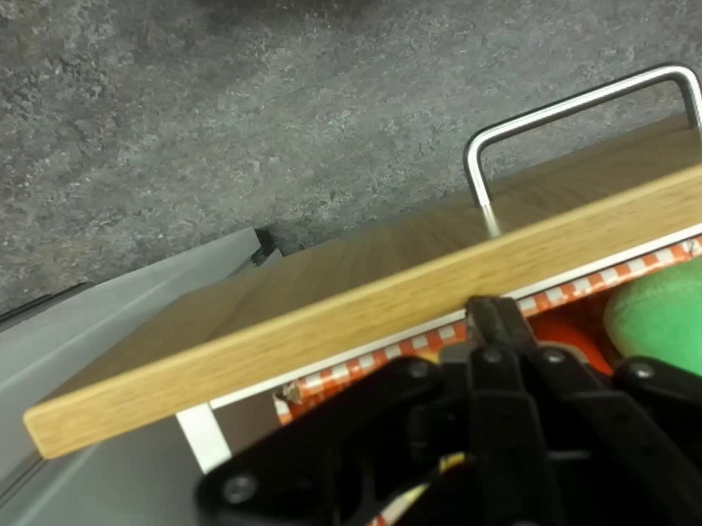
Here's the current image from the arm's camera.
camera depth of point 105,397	20.1cm
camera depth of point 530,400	10.0cm
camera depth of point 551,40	90.7cm
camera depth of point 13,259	108.0cm
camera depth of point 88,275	107.2cm
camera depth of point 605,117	91.8cm
